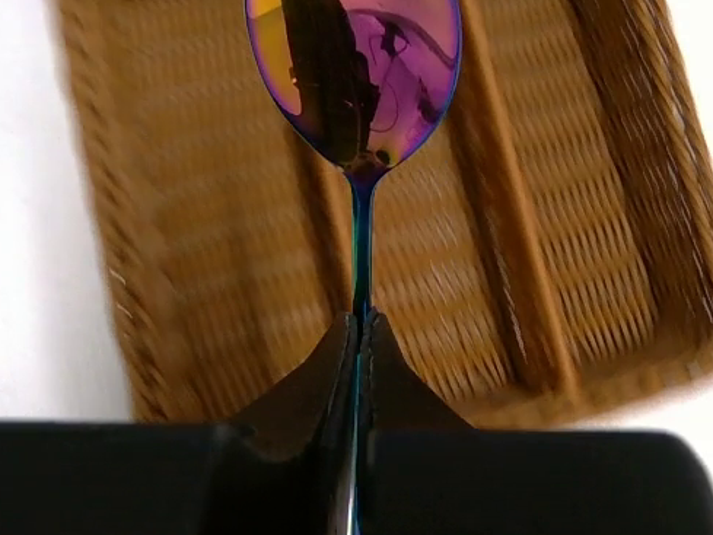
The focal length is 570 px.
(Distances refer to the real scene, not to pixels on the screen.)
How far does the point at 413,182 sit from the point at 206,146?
0.373 ft

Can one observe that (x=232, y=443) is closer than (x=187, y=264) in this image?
Yes

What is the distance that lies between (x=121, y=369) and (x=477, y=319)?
7.47 inches

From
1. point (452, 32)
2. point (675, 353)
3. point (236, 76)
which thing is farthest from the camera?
point (236, 76)

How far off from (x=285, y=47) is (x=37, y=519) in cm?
8.9

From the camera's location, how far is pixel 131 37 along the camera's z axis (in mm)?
304

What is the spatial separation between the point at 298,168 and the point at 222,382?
120 millimetres

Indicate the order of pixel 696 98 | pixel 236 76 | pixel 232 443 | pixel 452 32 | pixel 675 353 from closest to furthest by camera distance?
pixel 232 443, pixel 452 32, pixel 675 353, pixel 236 76, pixel 696 98

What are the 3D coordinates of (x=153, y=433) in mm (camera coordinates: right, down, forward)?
(-12, 10, 34)

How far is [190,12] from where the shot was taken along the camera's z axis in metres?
0.312

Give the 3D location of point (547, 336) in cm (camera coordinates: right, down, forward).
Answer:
(9.1, 3.2, 26.6)

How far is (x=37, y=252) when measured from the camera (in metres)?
0.301

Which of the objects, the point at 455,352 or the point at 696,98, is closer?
the point at 455,352

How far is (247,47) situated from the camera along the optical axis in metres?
0.314

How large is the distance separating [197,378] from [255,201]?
0.096 meters

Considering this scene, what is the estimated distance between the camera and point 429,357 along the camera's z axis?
0.311 metres

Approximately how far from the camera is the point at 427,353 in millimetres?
312

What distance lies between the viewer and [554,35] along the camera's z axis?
0.337m

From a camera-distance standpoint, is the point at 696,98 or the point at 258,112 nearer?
the point at 258,112

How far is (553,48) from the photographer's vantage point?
336 millimetres

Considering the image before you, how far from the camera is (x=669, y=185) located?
0.971 ft

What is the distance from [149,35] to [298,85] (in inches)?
9.46

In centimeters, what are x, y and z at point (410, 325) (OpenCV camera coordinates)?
(3.0, 3.2, 31.2)
